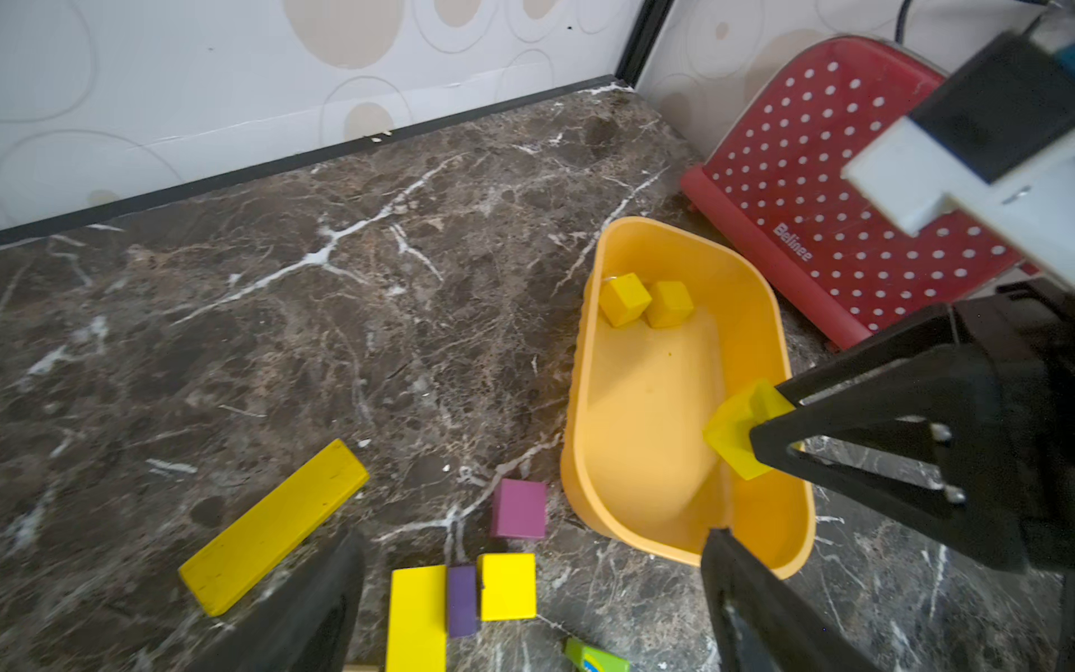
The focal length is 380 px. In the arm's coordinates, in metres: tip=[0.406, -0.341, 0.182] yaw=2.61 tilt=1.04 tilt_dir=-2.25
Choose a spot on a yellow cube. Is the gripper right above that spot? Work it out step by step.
Yellow cube: pixel (508, 586)
Where the gripper would land: (472, 568)
Error right in the image ≈ 0.021 m
Error up in the image ≈ -0.008 m
Image right, in the arm's axes = (cos(yaw), sin(yaw)) = (cos(2.61), sin(2.61)) = (-0.862, 0.507)
Image up, in the arm's axes = (-sin(yaw), cos(yaw)) = (-0.507, -0.862)
Move = error right · image right + error up · image up = 0.021 · (-0.862, 0.507) + (-0.008) · (-0.507, -0.862) = (-0.014, 0.018) m
Goal = tip + move = (0.406, -0.341) + (-0.014, 0.018) = (0.392, -0.323) m
Distance to move = √((-0.014)² + 0.018²) = 0.023 m
Lined up (within 0.02 m)? 0.023 ≥ 0.02, so no
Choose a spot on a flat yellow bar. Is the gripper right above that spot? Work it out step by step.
Flat yellow bar: pixel (272, 525)
Where the gripper would land: (472, 568)
Error right in the image ≈ -0.111 m
Error up in the image ≈ 0.018 m
Image right, in the arm's axes = (cos(yaw), sin(yaw)) = (cos(2.61), sin(2.61)) = (-0.862, 0.507)
Image up, in the arm's axes = (-sin(yaw), cos(yaw)) = (-0.507, -0.862)
Move = error right · image right + error up · image up = -0.111 · (-0.862, 0.507) + 0.018 · (-0.507, -0.862) = (0.087, -0.072) m
Goal = tip + move = (0.406, -0.341) + (0.087, -0.072) = (0.493, -0.413) m
Distance to move = √(0.087² + (-0.072)²) = 0.113 m
Lined up (within 0.02 m)? 0.113 ≥ 0.02, so no
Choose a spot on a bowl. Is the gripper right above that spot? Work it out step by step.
Bowl: pixel (581, 408)
Where the gripper would land: (472, 568)
Error right in the image ≈ 0.055 m
Error up in the image ≈ 0.079 m
Image right, in the arm's axes = (cos(yaw), sin(yaw)) = (cos(2.61), sin(2.61)) = (-0.862, 0.507)
Image up, in the arm's axes = (-sin(yaw), cos(yaw)) = (-0.507, -0.862)
Move = error right · image right + error up · image up = 0.055 · (-0.862, 0.507) + 0.079 · (-0.507, -0.862) = (-0.087, -0.040) m
Goal = tip + move = (0.406, -0.341) + (-0.087, -0.040) = (0.319, -0.381) m
Distance to move = √((-0.087)² + (-0.040)²) = 0.096 m
Lined up (within 0.02 m)? 0.096 ≥ 0.02, so no
